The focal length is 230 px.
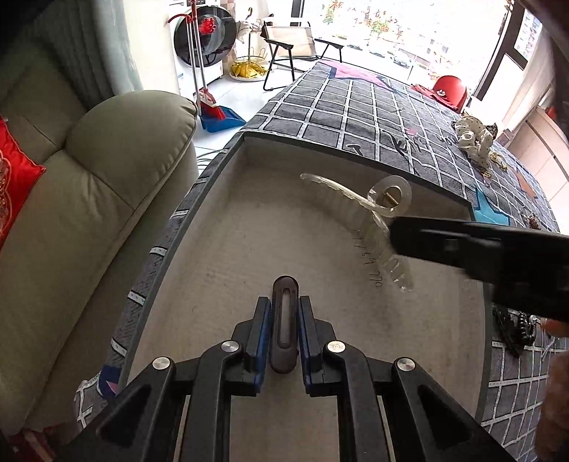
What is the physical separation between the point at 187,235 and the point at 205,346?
0.214ft

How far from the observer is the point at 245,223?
0.157 metres

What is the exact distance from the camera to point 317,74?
0.355m

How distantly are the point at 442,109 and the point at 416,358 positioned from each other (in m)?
0.542

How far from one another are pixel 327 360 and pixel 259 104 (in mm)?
1536

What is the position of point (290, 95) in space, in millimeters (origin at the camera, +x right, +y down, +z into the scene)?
(8, -196, 283)

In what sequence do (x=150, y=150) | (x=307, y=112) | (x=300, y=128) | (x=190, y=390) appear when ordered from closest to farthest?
(x=190, y=390) < (x=300, y=128) < (x=307, y=112) < (x=150, y=150)

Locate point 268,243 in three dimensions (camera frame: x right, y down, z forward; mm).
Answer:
(-11, 8, 150)

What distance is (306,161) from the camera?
169mm

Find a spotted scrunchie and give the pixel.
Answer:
(473,139)

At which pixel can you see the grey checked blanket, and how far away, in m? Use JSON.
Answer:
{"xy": [355, 116], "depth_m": 0.263}

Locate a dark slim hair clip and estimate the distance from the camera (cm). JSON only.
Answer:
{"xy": [283, 316], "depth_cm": 12.0}

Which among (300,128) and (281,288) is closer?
(281,288)

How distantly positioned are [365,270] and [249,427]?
12.4 centimetres

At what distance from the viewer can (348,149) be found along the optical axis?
0.221 m

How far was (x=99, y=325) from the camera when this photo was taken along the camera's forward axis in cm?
32.8

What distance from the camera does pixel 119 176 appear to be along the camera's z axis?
300mm

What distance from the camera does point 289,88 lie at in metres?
0.300

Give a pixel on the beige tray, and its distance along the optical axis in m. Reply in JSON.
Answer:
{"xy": [224, 259], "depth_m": 0.142}

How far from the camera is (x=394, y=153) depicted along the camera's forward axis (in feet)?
0.753

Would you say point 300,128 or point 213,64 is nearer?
point 300,128
